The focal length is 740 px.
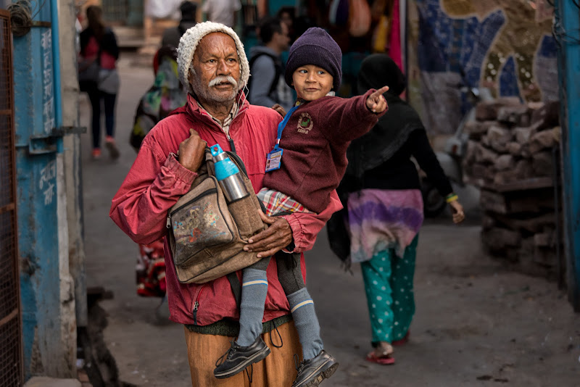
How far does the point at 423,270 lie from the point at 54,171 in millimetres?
3821

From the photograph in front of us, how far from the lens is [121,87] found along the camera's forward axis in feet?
47.4

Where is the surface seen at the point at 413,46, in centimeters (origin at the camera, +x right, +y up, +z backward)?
(147, 175, -888)

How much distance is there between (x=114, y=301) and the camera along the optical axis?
5996 millimetres

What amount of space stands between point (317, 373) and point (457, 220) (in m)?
2.12

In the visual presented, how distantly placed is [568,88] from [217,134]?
10.6 feet

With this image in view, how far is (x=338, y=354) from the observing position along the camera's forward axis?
16.0 ft

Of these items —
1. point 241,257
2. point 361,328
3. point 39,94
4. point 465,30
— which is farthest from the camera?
point 465,30

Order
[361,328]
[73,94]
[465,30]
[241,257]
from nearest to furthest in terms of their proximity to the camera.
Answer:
[241,257]
[73,94]
[361,328]
[465,30]

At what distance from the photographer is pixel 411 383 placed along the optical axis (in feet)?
14.4

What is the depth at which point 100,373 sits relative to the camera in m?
4.69

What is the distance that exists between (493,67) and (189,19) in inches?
158

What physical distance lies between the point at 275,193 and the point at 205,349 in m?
0.59

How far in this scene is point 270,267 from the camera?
8.62ft

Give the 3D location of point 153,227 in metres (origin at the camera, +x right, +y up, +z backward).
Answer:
(-0.45, -0.11, -2.43)

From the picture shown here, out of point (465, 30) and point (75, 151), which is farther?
point (465, 30)

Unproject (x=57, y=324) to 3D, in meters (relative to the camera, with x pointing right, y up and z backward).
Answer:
(-1.28, -0.72, -4.09)

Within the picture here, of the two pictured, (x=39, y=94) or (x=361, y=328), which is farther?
(x=361, y=328)

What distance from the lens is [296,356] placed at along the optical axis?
270 centimetres

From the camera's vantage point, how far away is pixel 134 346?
4.98 metres

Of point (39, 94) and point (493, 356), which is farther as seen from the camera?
point (493, 356)

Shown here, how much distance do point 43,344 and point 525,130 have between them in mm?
4531

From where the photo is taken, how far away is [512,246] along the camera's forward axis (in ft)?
21.4
